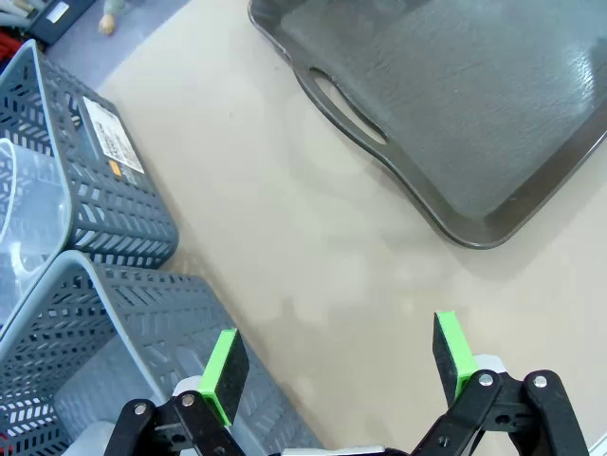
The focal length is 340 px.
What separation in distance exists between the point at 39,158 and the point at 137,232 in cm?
11.9

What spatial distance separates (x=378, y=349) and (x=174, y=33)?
1.183 ft

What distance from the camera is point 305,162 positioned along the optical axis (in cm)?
26.0

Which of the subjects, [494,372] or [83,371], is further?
[83,371]

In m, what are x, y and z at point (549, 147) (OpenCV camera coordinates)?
(0.187, -0.066, 0.213)

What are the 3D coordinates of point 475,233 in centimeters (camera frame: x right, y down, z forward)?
(11.1, 0.0, 20.7)

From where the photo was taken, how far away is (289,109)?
10.50 inches

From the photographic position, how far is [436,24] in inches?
9.47

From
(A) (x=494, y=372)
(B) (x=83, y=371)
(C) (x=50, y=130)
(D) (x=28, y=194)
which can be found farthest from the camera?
(B) (x=83, y=371)

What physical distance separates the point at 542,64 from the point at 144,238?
347mm

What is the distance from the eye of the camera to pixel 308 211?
255mm

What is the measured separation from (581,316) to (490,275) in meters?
0.090

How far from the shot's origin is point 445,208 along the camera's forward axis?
220 millimetres

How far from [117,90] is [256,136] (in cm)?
19.1

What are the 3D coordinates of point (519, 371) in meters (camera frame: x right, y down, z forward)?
(0.158, 0.103, 0.207)

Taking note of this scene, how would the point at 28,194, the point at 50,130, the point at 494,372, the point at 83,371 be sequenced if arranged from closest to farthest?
the point at 494,372
the point at 50,130
the point at 28,194
the point at 83,371

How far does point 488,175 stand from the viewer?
0.223m

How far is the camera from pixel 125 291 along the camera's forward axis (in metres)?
0.160

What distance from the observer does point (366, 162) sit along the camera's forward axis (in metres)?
0.249

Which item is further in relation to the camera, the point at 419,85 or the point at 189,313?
the point at 419,85

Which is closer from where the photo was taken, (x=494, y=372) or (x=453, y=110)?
(x=494, y=372)

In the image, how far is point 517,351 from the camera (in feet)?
0.688

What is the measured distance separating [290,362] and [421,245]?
12.9cm
